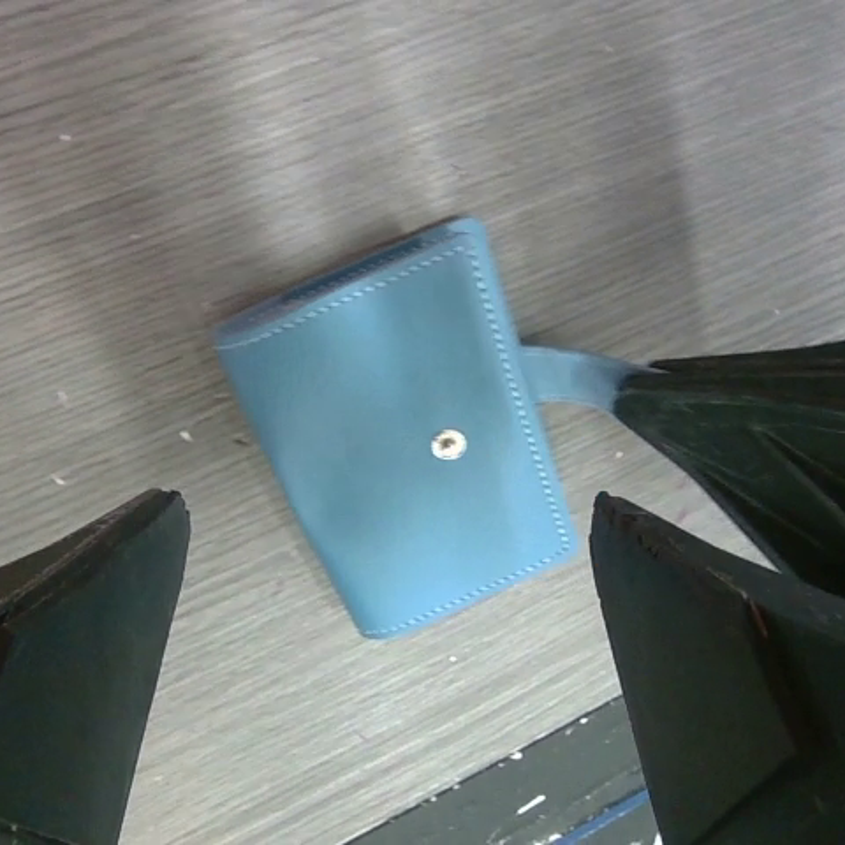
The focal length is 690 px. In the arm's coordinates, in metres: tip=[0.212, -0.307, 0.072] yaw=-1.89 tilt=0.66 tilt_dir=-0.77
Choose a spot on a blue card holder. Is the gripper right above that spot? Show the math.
Blue card holder: pixel (388, 386)
Where the gripper would land: (339, 453)
Error right in the image ≈ 0.012 m
Error up in the image ≈ 0.018 m
Image right, in the arm's axes = (cos(yaw), sin(yaw)) = (cos(-1.89), sin(-1.89)) = (-0.314, -0.949)
Image up, in the arm's axes = (-sin(yaw), cos(yaw)) = (0.949, -0.314)
Move = error right × image right + error up × image up = 0.012 × (-0.314, -0.949) + 0.018 × (0.949, -0.314) = (0.013, -0.017) m
New position = tip + move = (0.212, -0.307) + (0.013, -0.017) = (0.225, -0.324) m
Length of the move = √(0.013² + (-0.017)²) = 0.021 m
Lined up (within 0.02 m)? 0.021 ≥ 0.02, so no
